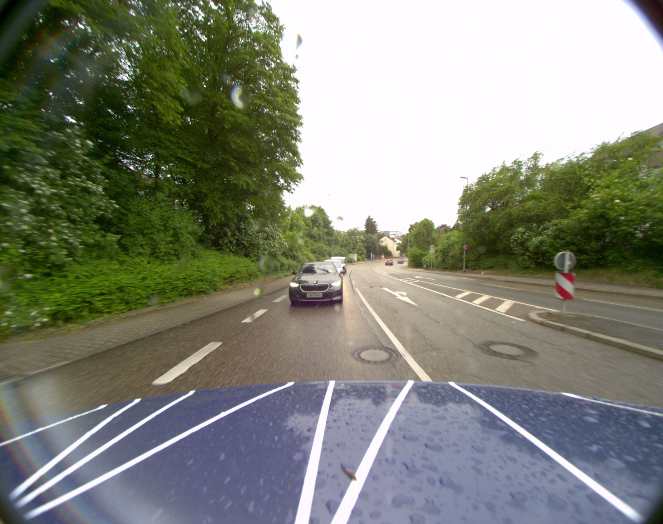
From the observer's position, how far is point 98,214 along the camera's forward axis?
698 centimetres

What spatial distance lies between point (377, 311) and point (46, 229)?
848 centimetres

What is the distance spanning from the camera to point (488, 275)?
21679mm

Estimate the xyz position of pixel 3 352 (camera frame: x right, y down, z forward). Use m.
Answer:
(-6.00, 1.60, 4.24)

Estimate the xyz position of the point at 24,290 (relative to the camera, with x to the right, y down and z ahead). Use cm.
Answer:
(-642, 54, 485)

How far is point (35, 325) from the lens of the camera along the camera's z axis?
15.1 feet

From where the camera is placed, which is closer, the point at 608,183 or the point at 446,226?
the point at 608,183

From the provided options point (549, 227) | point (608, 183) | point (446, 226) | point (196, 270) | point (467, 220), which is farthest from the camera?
point (446, 226)

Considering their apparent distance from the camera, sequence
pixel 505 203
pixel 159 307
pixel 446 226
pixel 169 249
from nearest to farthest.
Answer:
pixel 159 307
pixel 169 249
pixel 505 203
pixel 446 226

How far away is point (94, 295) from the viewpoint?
5.57 meters

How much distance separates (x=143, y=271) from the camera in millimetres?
7131

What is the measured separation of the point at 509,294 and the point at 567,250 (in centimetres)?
735

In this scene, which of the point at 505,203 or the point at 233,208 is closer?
the point at 233,208

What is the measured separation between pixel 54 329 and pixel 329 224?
203ft

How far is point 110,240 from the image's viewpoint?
261 inches

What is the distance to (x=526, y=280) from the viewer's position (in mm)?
17036

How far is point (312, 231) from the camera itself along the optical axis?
161 ft

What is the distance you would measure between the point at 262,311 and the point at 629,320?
404 inches

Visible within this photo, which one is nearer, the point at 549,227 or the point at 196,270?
the point at 196,270

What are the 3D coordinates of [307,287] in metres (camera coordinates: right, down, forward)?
(-0.84, 0.73, 7.59)

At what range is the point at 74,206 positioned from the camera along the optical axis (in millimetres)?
5891

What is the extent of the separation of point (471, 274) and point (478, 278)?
4.87m

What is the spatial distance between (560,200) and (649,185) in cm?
326
